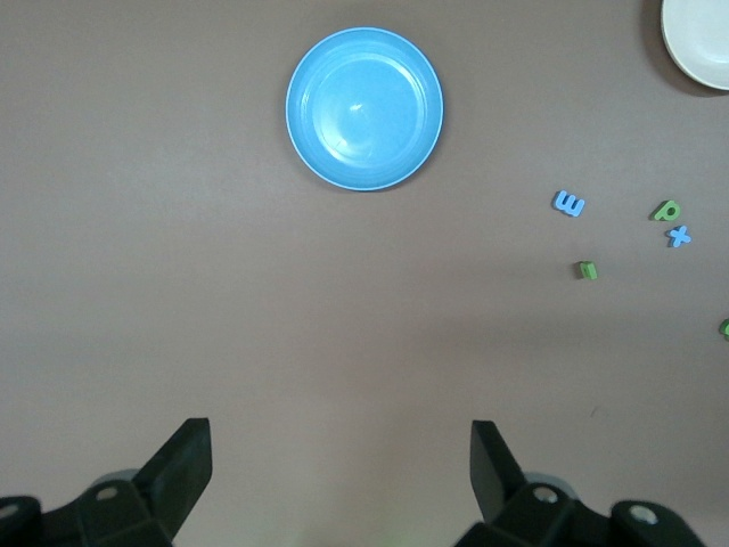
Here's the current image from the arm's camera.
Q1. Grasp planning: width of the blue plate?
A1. 19.8 cm.

